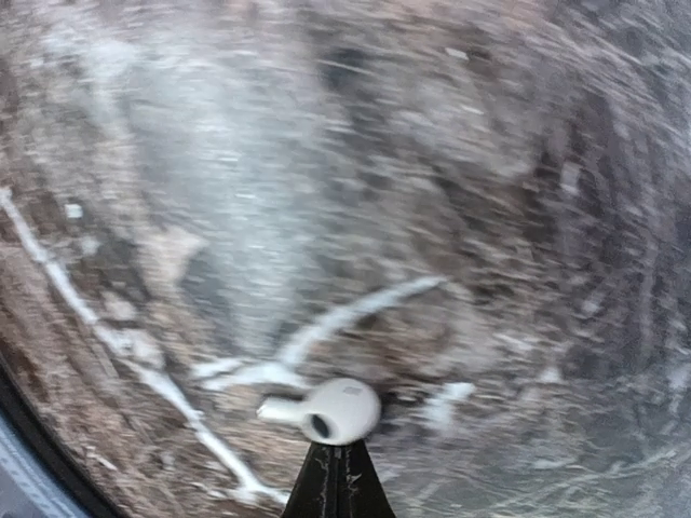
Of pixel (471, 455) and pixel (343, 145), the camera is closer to pixel (343, 145).
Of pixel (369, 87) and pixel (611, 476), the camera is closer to pixel (369, 87).
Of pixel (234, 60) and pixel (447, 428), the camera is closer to pixel (234, 60).
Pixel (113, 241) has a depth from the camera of 8.7 cm.
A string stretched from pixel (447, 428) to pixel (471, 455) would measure 1.5 cm.
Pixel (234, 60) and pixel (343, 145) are 3.0 cm apart.
